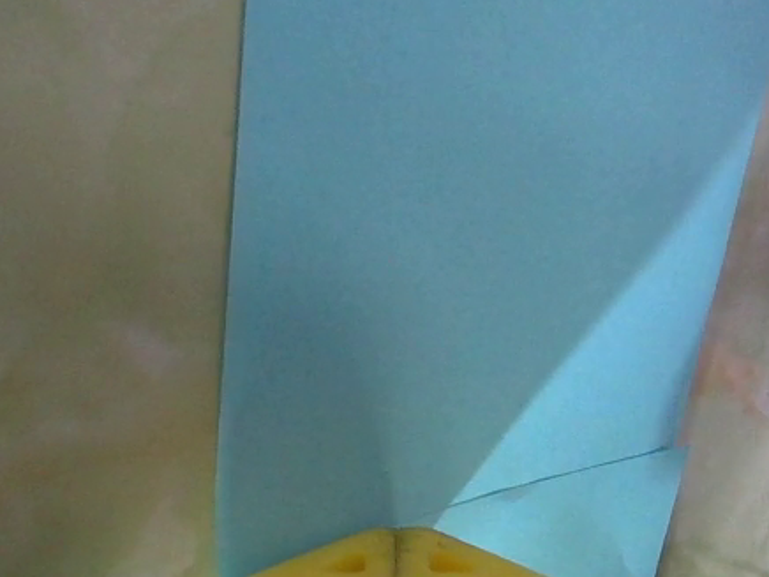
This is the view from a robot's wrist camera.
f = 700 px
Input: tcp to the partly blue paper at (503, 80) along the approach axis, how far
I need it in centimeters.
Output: 2.1cm
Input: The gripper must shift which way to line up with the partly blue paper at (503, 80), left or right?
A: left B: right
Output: B
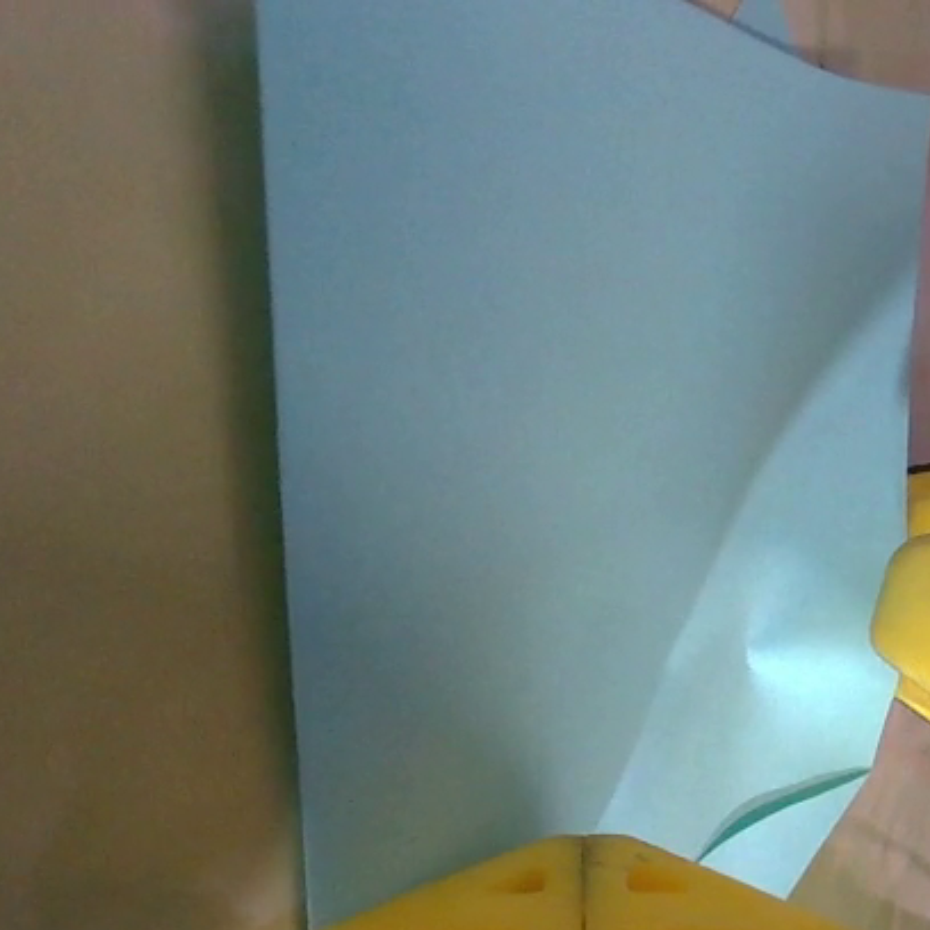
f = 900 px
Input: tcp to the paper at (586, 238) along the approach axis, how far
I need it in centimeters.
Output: 1.7cm
